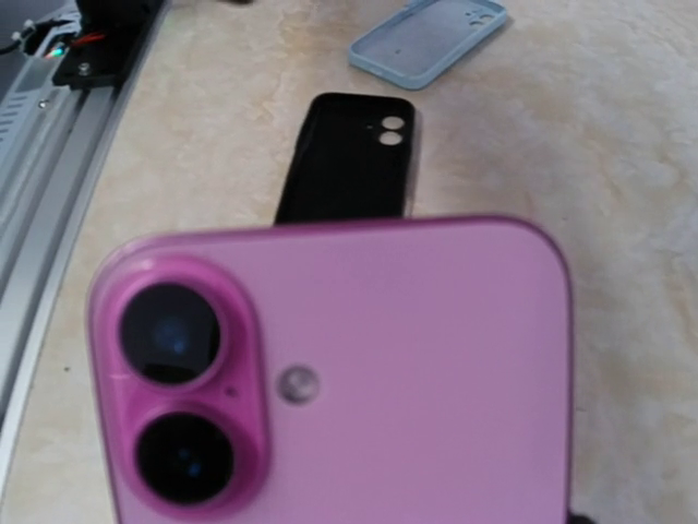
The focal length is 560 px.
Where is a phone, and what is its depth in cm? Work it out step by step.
Position in the image: (360, 371)
Opposite edges: (94, 370), (569, 370)
Apparent size = 569 - 94 = 475 px
Physical size: about 6.7 cm
Depth = focal length * physical size / apparent size = 560 * 6.7 / 475 = 7.9 cm
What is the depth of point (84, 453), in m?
0.263
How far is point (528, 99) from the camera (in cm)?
40.5
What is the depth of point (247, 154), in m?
0.382
